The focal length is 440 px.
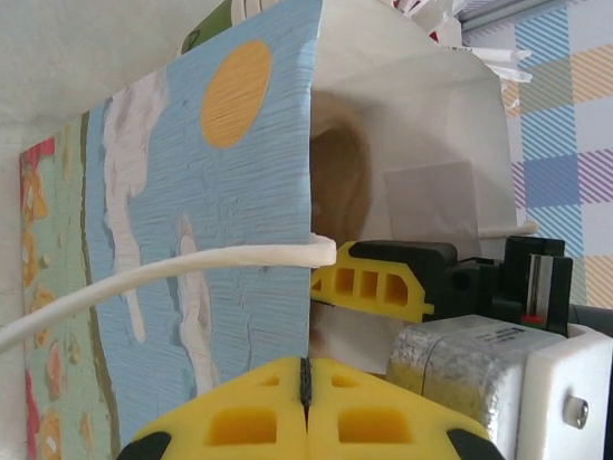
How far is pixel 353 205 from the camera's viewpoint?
0.21 m

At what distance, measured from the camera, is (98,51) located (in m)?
0.32

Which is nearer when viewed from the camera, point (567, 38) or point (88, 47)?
point (88, 47)

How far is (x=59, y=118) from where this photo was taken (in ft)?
0.99

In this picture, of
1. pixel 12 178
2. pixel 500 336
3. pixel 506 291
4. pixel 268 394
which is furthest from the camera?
pixel 12 178

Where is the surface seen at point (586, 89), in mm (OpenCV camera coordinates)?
(481, -241, 742)

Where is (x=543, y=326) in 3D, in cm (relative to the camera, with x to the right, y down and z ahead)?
(7.2, 2.9, 13.4)

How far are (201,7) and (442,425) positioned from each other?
1.377 ft

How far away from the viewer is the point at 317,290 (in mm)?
182

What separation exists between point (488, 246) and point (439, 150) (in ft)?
0.15

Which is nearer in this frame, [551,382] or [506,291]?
[551,382]

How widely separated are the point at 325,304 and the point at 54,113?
243mm

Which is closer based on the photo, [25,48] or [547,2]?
[25,48]

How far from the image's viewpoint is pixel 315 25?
10.4cm

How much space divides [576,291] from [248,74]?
2.629 feet

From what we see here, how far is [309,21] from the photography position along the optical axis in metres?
0.10

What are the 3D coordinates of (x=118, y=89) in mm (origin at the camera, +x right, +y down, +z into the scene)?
(-145, -109, 333)

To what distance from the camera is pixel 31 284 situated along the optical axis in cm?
26.8

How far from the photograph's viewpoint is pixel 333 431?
63 millimetres

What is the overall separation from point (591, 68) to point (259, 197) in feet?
2.76

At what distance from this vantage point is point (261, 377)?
3.16 inches

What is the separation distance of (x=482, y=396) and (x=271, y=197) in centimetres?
6.5

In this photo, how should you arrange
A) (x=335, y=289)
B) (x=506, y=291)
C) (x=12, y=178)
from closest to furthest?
1. (x=506, y=291)
2. (x=335, y=289)
3. (x=12, y=178)
